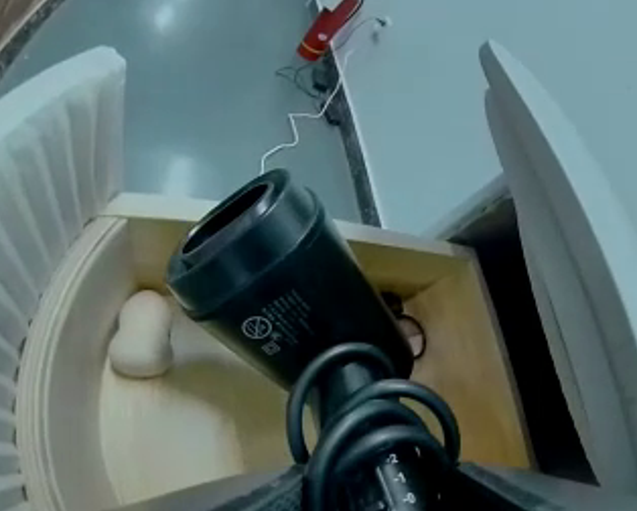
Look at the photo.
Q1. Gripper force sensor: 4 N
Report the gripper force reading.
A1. 4 N

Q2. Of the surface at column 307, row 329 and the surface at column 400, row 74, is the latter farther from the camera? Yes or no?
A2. Yes

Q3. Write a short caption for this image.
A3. Black hair dryer over an open drawer

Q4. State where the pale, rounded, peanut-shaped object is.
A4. It is inside the open wooden drawer, on the left side.

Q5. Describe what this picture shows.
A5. A black hair dryer with its cord wrapped around the handle is held above an open wooden drawer, with a pale rounded object inside the drawer and a red device on the floor beyond.

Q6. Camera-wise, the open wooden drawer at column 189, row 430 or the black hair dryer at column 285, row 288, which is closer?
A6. black hair dryer

